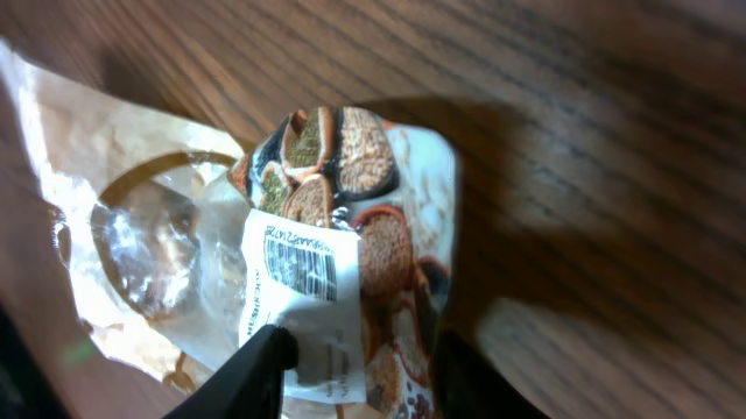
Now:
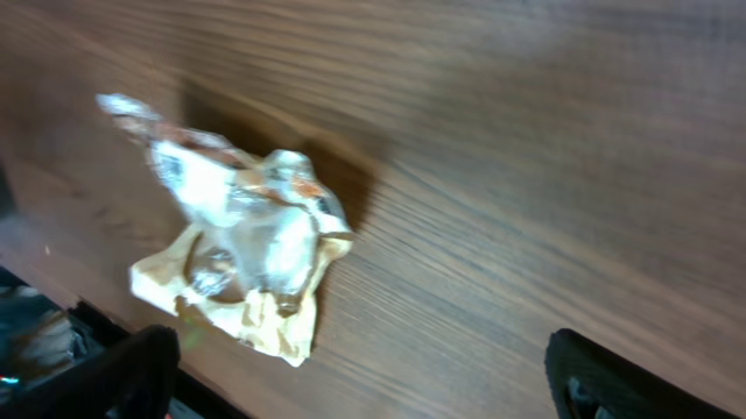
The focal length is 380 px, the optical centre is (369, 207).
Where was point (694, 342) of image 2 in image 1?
out of view
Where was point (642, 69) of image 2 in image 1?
out of view
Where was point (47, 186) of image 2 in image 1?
out of view
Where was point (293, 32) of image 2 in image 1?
[404, 77]
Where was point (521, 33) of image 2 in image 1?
out of view
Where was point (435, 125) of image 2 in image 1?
[586, 336]
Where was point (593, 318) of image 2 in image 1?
out of view
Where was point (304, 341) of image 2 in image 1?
out of view
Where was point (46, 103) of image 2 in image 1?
out of view
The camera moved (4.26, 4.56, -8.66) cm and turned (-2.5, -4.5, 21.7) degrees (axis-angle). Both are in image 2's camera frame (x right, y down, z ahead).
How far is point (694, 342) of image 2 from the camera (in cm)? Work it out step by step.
Same point in image 1: out of view, so can't triangulate
Estimated depth ≈ 17.5 cm
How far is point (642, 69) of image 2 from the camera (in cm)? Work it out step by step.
Same point in image 1: out of view, so can't triangulate
Estimated depth ≈ 14.0 cm
